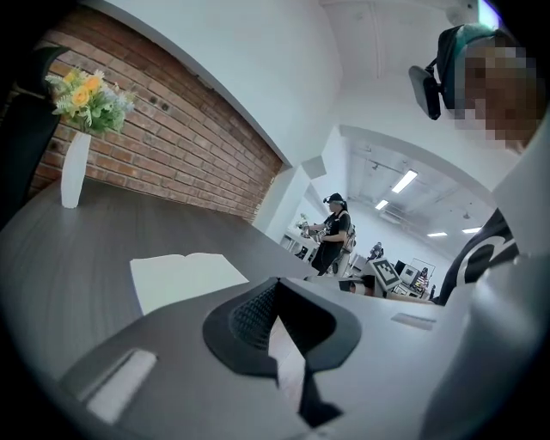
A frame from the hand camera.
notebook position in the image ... column 185, row 276
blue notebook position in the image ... no blue notebook in view
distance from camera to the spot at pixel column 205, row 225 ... 0.592 m
